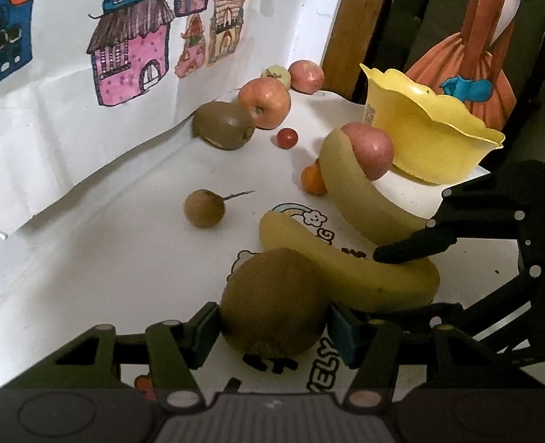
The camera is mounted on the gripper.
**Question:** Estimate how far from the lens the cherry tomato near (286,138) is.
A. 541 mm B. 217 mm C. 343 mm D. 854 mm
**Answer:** C.

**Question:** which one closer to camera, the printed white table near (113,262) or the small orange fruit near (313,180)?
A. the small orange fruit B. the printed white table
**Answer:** B.

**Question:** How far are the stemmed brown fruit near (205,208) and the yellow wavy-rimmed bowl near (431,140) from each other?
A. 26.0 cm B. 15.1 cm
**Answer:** A.

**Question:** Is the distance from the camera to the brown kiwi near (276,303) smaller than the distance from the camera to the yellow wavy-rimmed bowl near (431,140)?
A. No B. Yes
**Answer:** B.

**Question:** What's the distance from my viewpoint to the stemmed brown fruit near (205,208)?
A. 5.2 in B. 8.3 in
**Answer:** B.

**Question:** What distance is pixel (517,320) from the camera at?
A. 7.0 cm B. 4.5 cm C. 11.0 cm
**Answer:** C.

